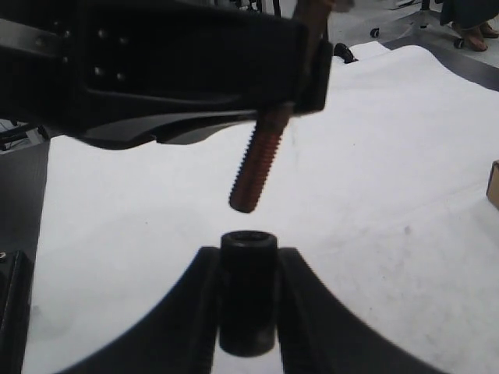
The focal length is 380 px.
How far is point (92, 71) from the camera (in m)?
0.12
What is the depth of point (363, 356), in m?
0.07
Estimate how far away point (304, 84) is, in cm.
10.6
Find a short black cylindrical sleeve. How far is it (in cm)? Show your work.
Pixel: (248, 300)
Edges: (248, 357), (250, 231)
Size in pixels = sqrt((250 - 248)**2 + (357 - 231)**2) = 126 px
Physical size ~ 3.5 cm
Depth = focal length * physical size / size in pixels = 380 * 3.5 / 126 = 10.6 cm
